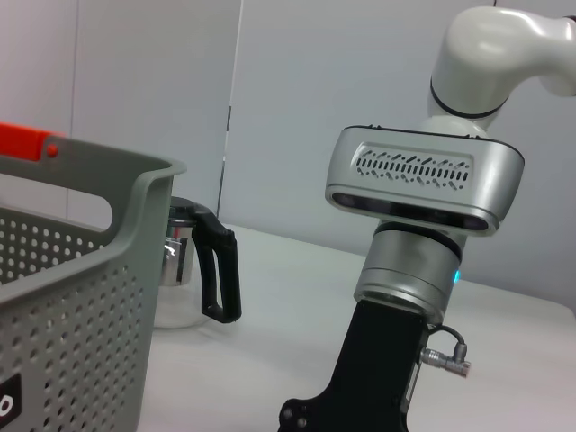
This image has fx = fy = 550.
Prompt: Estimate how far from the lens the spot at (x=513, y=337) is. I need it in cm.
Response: 67.5 centimetres

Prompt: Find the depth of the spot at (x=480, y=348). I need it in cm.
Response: 62.7 centimetres

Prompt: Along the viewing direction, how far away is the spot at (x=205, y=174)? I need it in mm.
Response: 909 millimetres

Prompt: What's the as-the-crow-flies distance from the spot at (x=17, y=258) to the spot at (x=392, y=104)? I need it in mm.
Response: 610 millimetres

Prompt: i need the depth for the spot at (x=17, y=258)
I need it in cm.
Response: 42.7 centimetres

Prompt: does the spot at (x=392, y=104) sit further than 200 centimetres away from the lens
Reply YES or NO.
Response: NO

